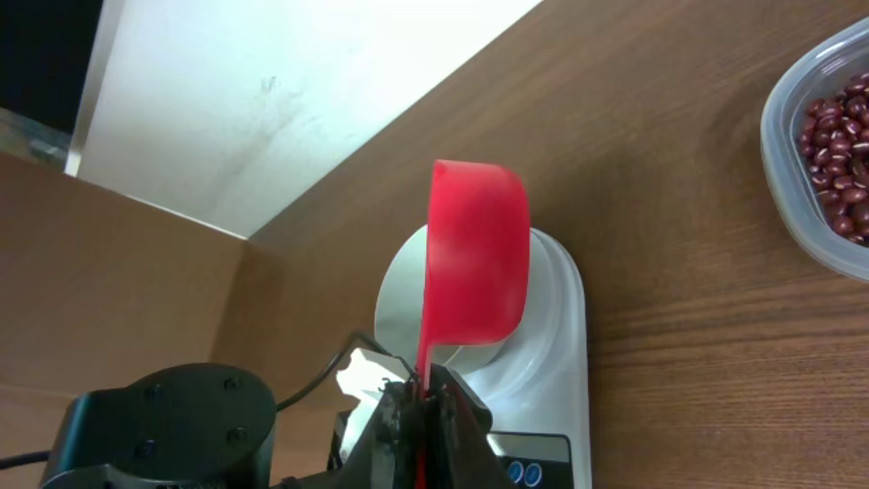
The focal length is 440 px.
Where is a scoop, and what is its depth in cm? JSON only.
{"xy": [478, 251], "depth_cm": 10.5}
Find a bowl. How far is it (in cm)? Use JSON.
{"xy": [834, 61], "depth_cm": 18.8}
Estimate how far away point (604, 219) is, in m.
0.33
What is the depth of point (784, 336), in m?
0.22
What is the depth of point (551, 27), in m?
0.47
